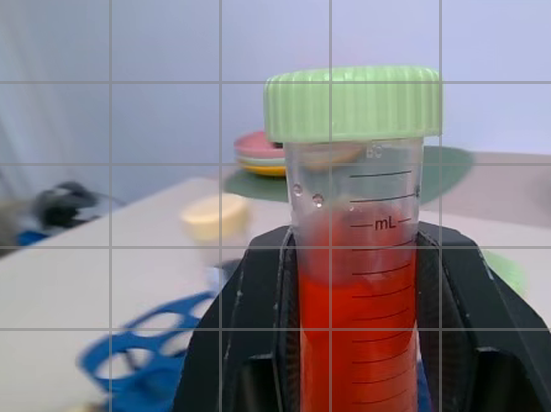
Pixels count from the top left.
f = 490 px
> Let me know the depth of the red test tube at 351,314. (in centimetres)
About 9.0 centimetres.
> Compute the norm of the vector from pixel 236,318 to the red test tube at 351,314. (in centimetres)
About 2.9 centimetres.
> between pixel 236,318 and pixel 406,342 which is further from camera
Pixel 406,342.
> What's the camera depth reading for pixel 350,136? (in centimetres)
About 7.7 centimetres.
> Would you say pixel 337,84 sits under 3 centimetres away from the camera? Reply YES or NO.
NO.
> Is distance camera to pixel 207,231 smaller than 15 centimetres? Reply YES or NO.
NO.
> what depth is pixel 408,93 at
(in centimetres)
About 7.7 centimetres.
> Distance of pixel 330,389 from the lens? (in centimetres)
About 9.6 centimetres.
